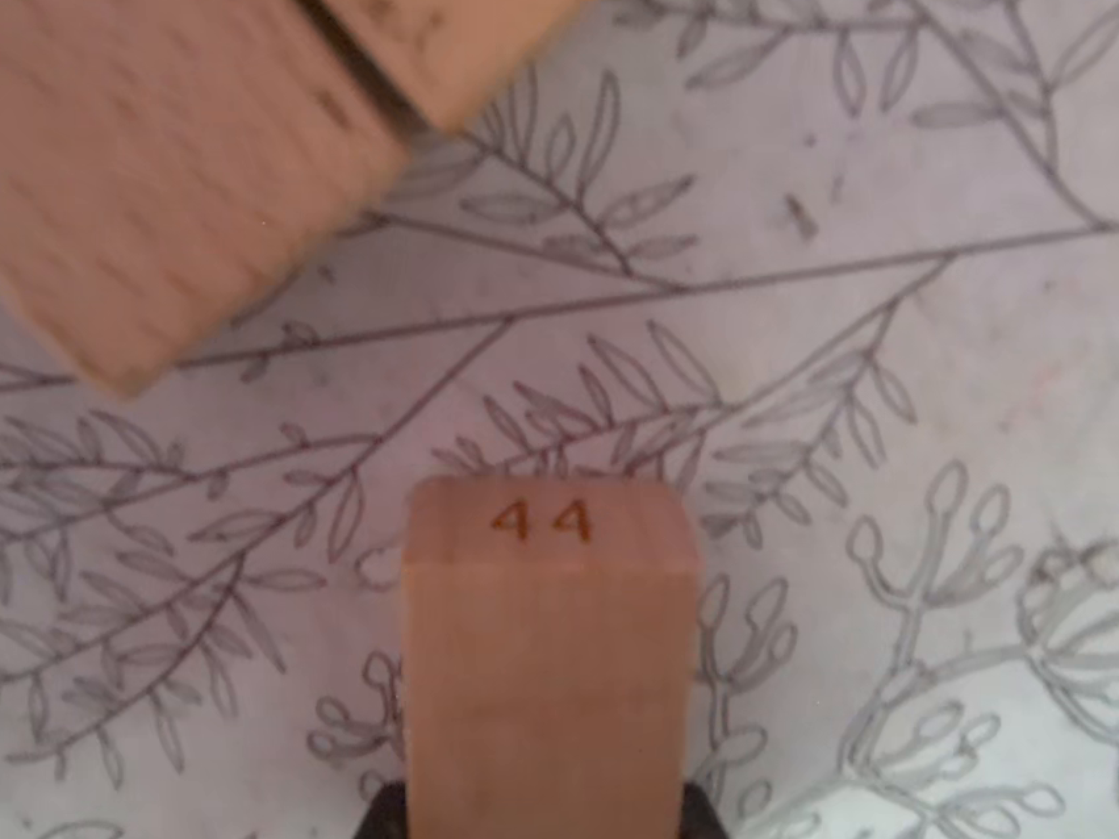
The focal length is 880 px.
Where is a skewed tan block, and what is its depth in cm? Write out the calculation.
Position in the image: (567, 769)
Edge pixels: (406, 776), (683, 776)
Span in pixels = 683 - 406 = 277 px
Real span ≈ 2.4 cm
Depth = focal length × real span / span in pixels = 880 × 2.4 / 277 = 7.6 cm
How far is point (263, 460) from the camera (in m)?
0.079
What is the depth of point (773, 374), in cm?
7.8
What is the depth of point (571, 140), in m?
0.071
